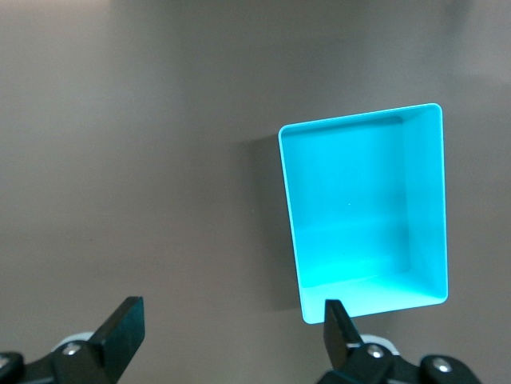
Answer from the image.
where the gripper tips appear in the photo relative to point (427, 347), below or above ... Above
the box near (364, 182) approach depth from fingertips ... 14.9 inches
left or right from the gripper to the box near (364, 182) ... Right
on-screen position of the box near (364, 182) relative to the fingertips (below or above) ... Above
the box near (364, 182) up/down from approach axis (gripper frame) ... Up 1.4 inches
